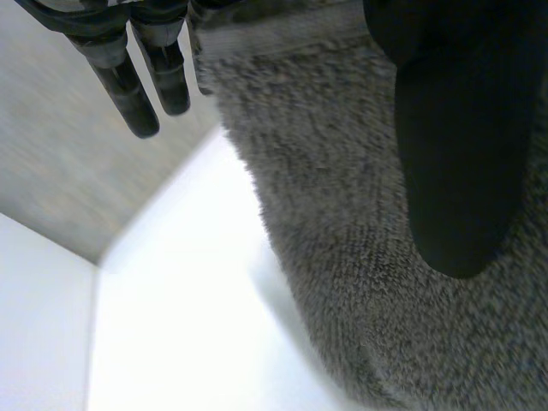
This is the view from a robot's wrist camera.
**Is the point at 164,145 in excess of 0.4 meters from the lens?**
yes

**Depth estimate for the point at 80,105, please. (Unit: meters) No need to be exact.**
0.60

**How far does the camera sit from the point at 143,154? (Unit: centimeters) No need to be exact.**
66

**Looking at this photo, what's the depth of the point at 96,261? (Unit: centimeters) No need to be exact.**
69

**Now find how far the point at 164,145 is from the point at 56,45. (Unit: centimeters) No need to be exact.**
24

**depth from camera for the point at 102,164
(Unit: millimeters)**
641

